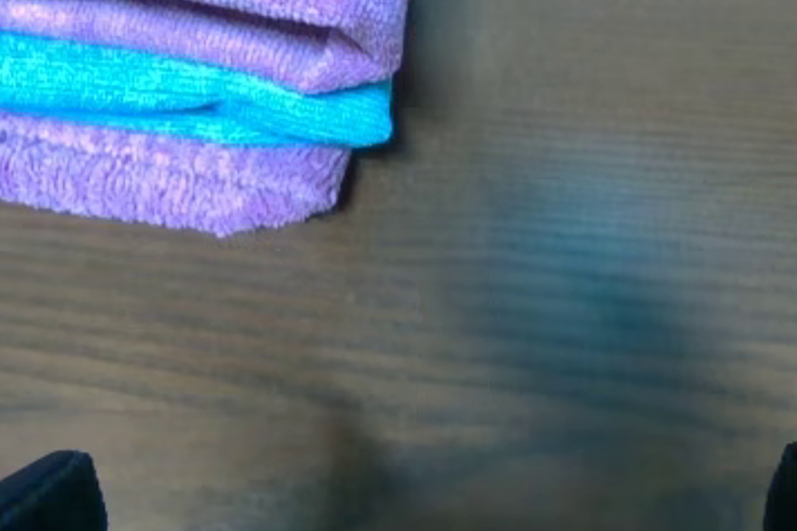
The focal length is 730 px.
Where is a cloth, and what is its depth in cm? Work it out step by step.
Location: (41, 164)
Edges: (95, 215), (105, 130)
Apparent span = sqrt((105 - 95)**2 + (215 - 130)**2) = 86 px
Actual span ~ 2.7 cm
Distance = focal length * actual span / apparent span = 730 * 2.7 / 86 = 22.9 cm
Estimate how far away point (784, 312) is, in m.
0.203
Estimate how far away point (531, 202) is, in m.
0.224
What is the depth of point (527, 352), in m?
0.199
